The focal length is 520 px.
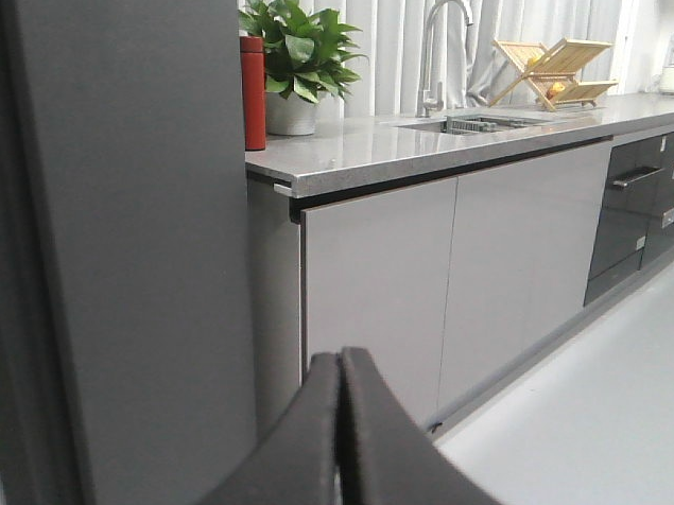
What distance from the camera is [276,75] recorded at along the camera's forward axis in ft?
3.83

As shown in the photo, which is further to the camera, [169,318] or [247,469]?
[169,318]

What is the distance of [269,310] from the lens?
1054 mm

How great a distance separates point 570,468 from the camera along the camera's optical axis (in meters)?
1.51

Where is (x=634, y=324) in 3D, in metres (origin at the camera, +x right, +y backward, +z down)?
(1.299, -2.321, 0.312)

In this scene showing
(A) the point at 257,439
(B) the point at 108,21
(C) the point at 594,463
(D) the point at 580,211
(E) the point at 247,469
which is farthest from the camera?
(D) the point at 580,211

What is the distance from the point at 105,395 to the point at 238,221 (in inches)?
12.98

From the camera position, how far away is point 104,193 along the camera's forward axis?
26.92 inches

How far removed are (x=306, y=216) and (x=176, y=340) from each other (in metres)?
0.31

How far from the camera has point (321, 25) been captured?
46.93 inches

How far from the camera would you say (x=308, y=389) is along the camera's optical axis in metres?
0.10

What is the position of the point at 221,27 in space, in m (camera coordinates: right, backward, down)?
(-0.171, -0.771, -0.334)

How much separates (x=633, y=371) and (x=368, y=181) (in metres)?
1.53

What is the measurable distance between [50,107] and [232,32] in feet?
0.98

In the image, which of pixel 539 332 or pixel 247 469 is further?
pixel 539 332

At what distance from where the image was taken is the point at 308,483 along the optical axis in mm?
67

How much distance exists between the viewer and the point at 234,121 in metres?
0.83

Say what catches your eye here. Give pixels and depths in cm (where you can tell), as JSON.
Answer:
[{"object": "red bottle", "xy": [254, 93], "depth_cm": 103.2}, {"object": "grey counter", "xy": [422, 141]}, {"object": "plant", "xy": [300, 56], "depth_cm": 113.8}]
